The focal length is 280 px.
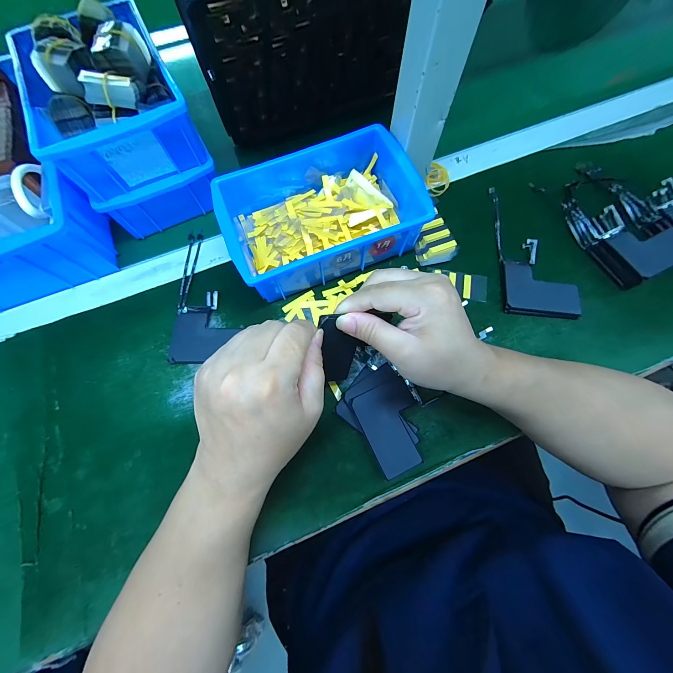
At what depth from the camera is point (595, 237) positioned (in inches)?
12.61

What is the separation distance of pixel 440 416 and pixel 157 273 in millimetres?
355

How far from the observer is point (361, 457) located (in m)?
0.265

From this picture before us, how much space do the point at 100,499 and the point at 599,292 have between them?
0.553 m

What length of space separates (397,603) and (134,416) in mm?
288

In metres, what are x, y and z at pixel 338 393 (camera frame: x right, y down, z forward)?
(0.002, 0.057, 0.283)

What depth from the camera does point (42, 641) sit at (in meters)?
0.226

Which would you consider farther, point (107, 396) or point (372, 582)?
point (107, 396)

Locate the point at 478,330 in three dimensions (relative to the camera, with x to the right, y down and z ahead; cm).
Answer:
(15.4, -0.6, 30.5)

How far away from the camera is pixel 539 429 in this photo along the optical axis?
0.223 metres

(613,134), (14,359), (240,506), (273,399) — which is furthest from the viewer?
(613,134)

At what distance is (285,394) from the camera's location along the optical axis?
15.5 cm

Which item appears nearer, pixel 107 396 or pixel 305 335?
pixel 305 335

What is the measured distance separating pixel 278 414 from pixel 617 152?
0.530 meters

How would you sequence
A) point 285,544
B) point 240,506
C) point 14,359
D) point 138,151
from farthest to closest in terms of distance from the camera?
point 14,359, point 138,151, point 285,544, point 240,506

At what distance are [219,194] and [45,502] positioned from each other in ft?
1.083

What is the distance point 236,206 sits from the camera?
0.332 metres

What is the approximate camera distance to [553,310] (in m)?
0.297

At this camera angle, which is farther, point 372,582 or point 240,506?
point 372,582

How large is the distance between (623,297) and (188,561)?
0.469 meters

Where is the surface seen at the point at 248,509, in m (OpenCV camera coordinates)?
(-0.055, 0.109, 0.177)

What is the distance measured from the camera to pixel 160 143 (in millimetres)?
271

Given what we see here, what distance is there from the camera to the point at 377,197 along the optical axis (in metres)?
0.321
